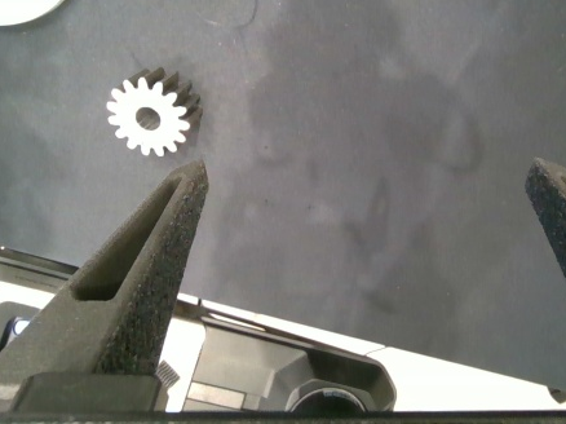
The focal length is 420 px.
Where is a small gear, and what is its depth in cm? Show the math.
Pixel: (155, 107)
Edge pixels: (127, 140), (178, 81)
Size in pixels = sqrt((178 - 127)^2 + (140 - 81)^2) = 78 px
Real size: about 4.9 cm
Depth = focal length * real size / size in pixels = 420 * 4.9 / 78 = 26.4 cm
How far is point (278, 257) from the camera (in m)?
0.34
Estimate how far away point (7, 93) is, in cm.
28.2
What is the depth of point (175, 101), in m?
0.25
